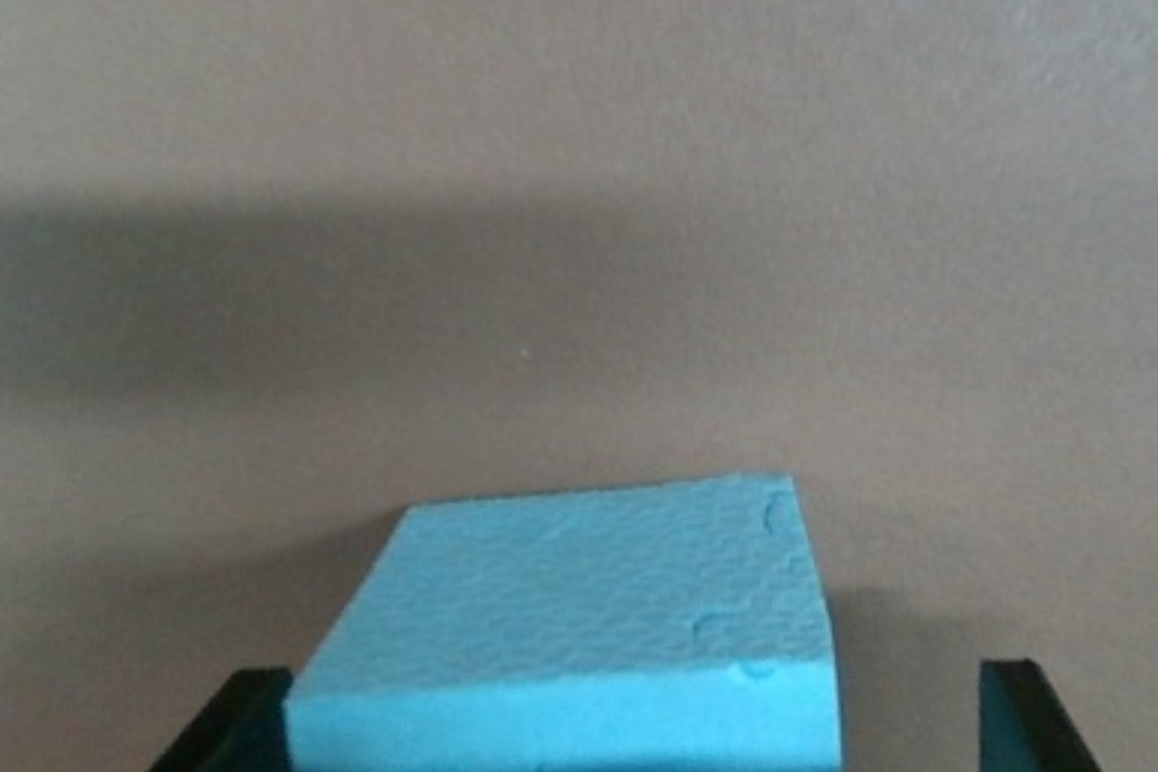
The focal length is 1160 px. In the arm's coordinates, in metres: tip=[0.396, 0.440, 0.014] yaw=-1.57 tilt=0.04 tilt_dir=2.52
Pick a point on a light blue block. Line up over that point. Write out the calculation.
Light blue block: pixel (579, 731)
Going straight down, the gripper lands at: (642, 677)
Offset right in the image ≈ -0.004 m
Offset up in the image ≈ 0.015 m (as if seen from straight overhead; perspective puts the point's pixel below the landing spot)
Image right, in the arm's axes = (cos(yaw), sin(yaw)) = (cos(-1.57), sin(-1.57)) = (0.001, -1.000)
Image up, in the arm's axes = (-sin(yaw), cos(yaw)) = (1.000, 0.001)
Move = offset right · image right + offset up · image up = -0.004 · (0.001, -1.000) + 0.015 · (1.000, 0.001) = (0.015, 0.004) m
Target = tip + move = (0.396, 0.440) + (0.015, 0.004) = (0.411, 0.444) m
Distance to move = √(0.015² + 0.004²) = 0.016 m
Lined up before moving (within 0.02 m)? 0.016 < 0.02, so yes
